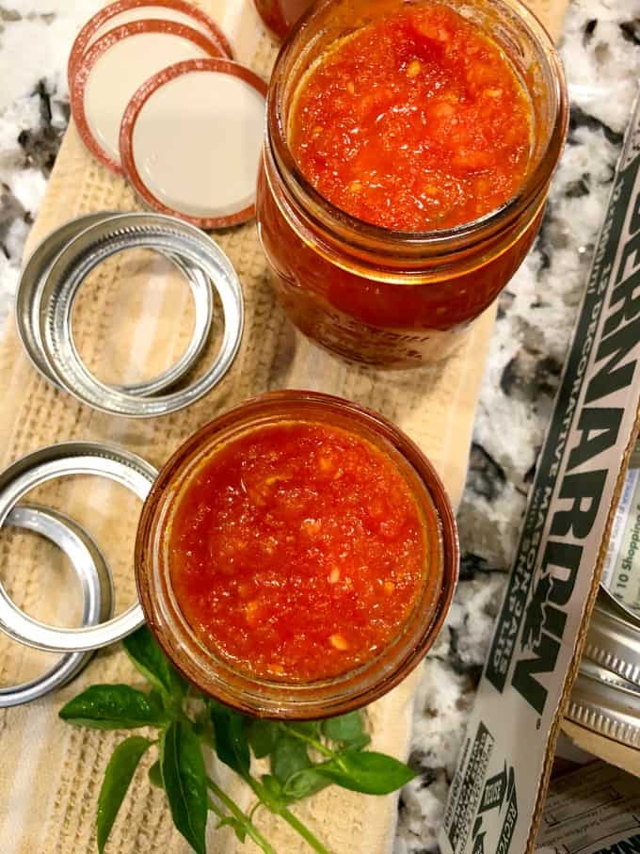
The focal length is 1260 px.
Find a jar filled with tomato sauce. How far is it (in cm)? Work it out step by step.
Location: (296, 557)
Endpoints: (229, 704), (364, 410)
Apparent size = √((364 - 229)² + (704 - 410)²) = 324 px
True size ≈ 8.6 cm
Distance from the camera = focal length × true size / apparent size = 1260 × 8.6 / 324 = 33.4 cm
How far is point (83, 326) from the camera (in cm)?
38.7
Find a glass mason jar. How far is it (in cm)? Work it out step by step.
Location: (291, 690)
Endpoints: (212, 696), (390, 422)
Apparent size = √((390 - 212)² + (696 - 422)²) = 327 px
True size ≈ 8.6 cm
Distance from the camera = focal length × true size / apparent size = 1260 × 8.6 / 327 = 33.1 cm
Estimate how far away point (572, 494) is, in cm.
36.8
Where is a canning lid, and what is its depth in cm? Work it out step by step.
Location: (89, 259)
Endpoints: (56, 381), (210, 238)
Apparent size = √((210 - 56)² + (381 - 238)²) = 210 px
True size ≈ 6.4 cm
Distance from the camera = focal length × true size / apparent size = 1260 × 6.4 / 210 = 38.4 cm
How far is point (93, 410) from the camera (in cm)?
38.2
